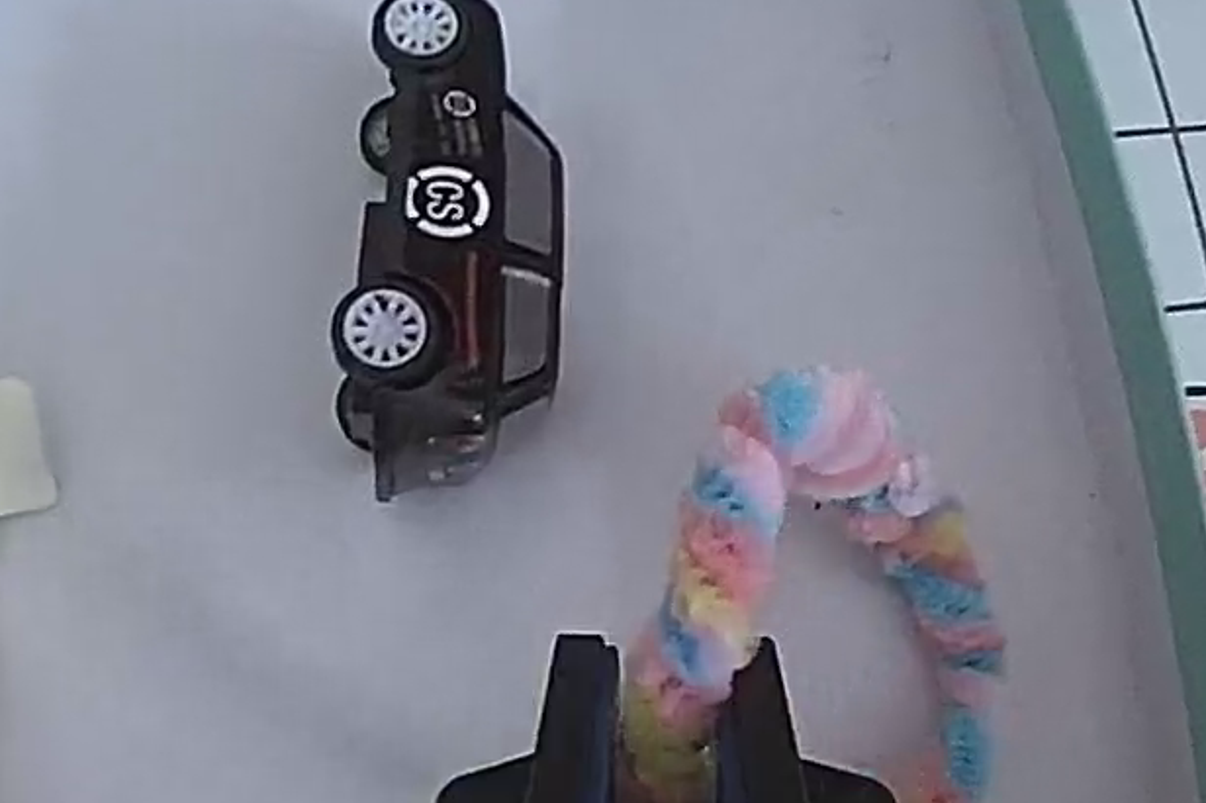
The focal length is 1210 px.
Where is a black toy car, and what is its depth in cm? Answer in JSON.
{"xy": [447, 330], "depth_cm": 13.7}
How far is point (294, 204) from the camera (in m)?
0.18
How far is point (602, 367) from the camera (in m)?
0.16
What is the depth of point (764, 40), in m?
0.17
